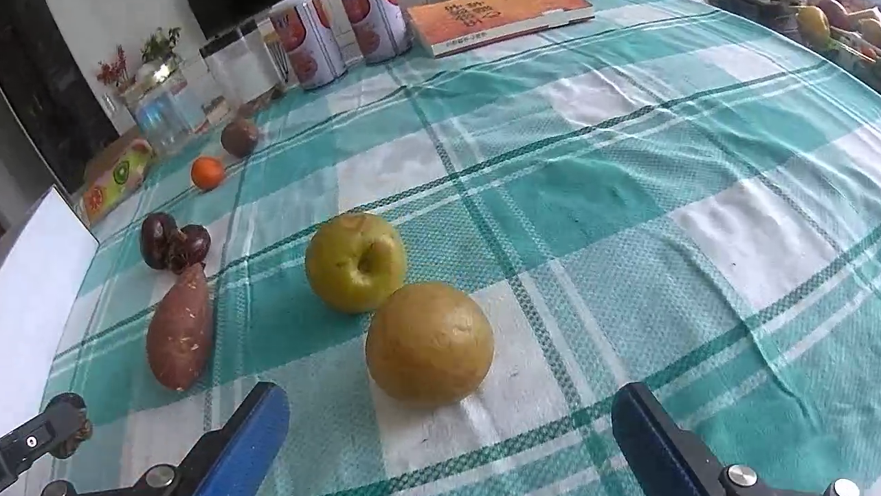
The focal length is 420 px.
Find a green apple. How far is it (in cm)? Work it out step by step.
Position in the image: (356, 259)
Edge pixels: (317, 295), (392, 226)
Apparent size = √((392 − 317)² + (295 − 226)²) = 102 px
Real size ≈ 4.8 cm
Depth = focal length × real size / apparent size = 420 × 4.8 / 102 = 19.8 cm
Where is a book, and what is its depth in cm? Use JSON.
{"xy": [462, 23], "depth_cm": 43.2}
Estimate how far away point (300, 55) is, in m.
0.436
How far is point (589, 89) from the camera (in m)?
0.304
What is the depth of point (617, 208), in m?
0.215
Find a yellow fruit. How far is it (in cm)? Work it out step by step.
Position in the image: (428, 343)
Edge pixels: (365, 344), (493, 344)
Apparent size = 493 − 365 = 128 px
Real size ≈ 4.7 cm
Depth = focal length × real size / apparent size = 420 × 4.7 / 128 = 15.4 cm
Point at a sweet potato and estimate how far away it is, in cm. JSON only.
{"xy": [180, 331], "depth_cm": 19.8}
